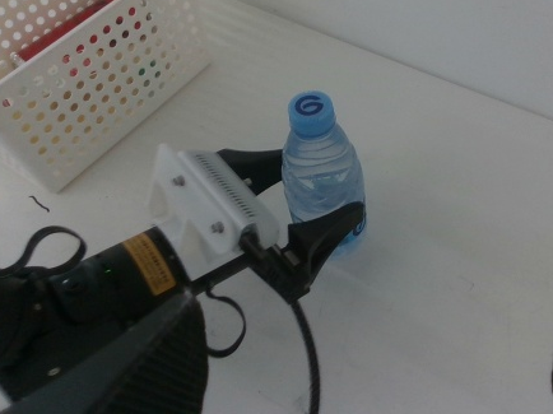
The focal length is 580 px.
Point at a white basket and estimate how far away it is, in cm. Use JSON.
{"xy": [47, 112], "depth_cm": 50.5}
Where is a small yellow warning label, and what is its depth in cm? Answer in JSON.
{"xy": [140, 247], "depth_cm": 35.8}
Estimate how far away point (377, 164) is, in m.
0.573
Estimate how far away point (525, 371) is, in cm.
44.8
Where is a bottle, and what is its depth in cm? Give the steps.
Pixel: (321, 172)
Edges: (283, 162), (351, 143)
Size in pixels = √((351 − 283)² + (162 − 143)²) = 71 px
True size ≈ 5.1 cm
Depth = focal length × true size / size in pixels = 580 × 5.1 / 71 = 41.7 cm
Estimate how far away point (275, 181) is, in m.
0.478
